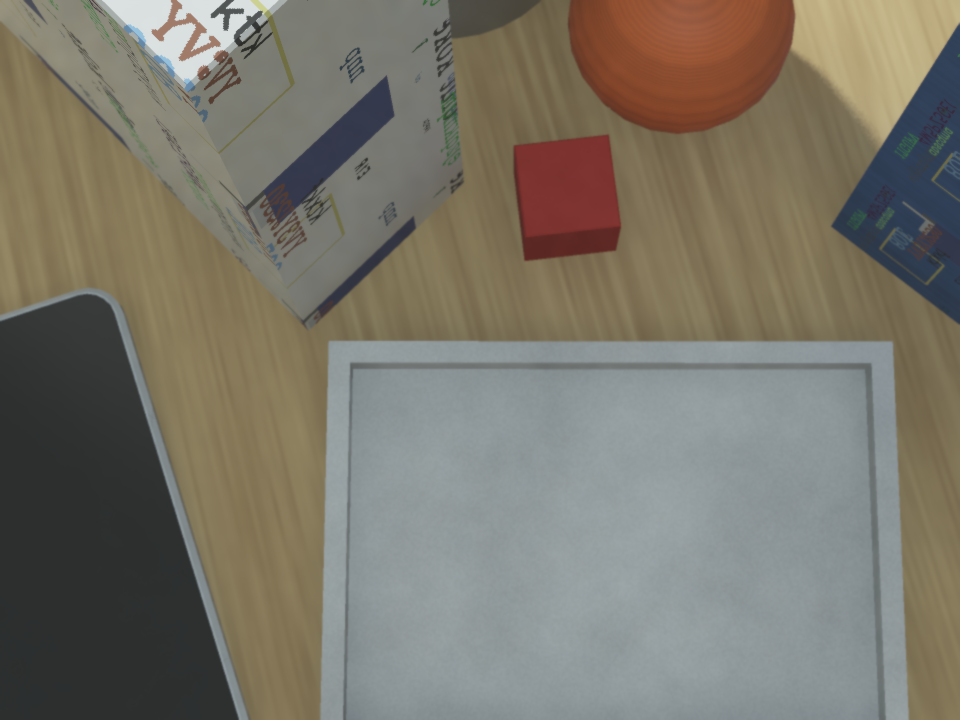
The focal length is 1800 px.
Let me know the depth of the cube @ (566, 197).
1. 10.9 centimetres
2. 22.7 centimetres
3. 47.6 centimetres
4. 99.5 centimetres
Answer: 3.
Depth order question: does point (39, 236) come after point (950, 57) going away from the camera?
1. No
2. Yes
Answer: 2.
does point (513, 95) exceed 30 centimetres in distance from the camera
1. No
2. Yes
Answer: 2.
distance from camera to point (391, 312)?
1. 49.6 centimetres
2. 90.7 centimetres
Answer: 1.
